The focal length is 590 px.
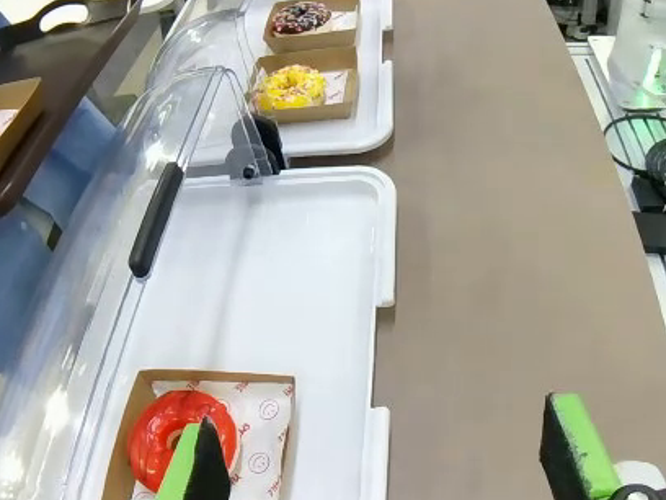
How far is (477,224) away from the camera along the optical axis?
0.617 m

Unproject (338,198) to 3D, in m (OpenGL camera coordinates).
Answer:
(0.006, 0.055, -0.631)

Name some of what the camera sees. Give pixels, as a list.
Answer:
- red donut [178,440]

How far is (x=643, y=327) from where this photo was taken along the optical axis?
20.25 inches

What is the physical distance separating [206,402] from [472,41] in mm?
707

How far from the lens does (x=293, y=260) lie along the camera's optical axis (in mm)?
569

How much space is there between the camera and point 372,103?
76.4cm

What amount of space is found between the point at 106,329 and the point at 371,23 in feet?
2.156

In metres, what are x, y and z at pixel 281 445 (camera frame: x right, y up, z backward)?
(-0.039, -0.149, -0.436)

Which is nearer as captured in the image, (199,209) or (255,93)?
(199,209)

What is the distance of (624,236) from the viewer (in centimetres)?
59.6

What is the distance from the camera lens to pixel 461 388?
19.12 inches

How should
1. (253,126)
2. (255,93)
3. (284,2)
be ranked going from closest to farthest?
(253,126) < (255,93) < (284,2)

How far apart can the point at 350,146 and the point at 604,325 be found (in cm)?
34.9

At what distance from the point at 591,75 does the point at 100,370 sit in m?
0.996

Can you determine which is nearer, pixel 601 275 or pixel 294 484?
pixel 294 484

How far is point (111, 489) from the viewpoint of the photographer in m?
0.412

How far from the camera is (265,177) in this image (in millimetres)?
647
